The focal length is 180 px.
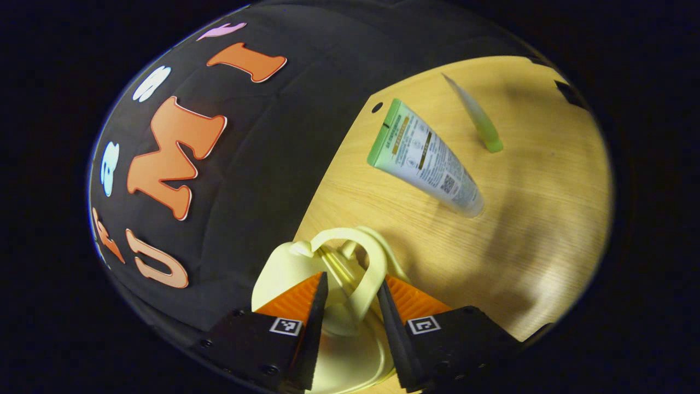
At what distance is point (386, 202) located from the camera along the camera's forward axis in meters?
0.322

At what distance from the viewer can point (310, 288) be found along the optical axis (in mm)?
108

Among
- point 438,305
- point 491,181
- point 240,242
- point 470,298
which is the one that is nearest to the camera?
point 438,305

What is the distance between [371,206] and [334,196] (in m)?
0.160

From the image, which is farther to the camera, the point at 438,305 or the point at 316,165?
the point at 316,165

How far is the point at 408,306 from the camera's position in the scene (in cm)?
8.1

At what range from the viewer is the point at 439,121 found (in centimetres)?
27.0

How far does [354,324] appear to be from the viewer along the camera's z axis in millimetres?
99

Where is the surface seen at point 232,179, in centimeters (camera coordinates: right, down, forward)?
(-34.4, -7.1, 42.7)

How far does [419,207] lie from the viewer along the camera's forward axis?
26.0cm

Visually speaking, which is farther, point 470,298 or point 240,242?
point 240,242

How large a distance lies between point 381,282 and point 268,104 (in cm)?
58.2

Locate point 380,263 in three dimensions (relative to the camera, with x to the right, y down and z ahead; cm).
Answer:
(2.3, 5.4, 12.5)

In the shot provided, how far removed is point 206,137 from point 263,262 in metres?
0.523

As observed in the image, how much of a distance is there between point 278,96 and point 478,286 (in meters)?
0.667

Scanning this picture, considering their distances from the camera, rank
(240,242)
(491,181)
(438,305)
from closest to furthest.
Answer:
1. (438,305)
2. (491,181)
3. (240,242)

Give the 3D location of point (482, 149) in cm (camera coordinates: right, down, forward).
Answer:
(19.2, -8.5, 19.0)

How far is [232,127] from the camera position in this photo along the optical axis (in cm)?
38.2

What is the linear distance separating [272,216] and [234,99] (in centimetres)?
46.2

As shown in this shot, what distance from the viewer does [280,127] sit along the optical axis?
46.9 cm

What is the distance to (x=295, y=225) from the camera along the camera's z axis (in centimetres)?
59.9

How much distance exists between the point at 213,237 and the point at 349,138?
594 mm

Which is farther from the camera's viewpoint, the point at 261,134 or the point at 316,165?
the point at 316,165
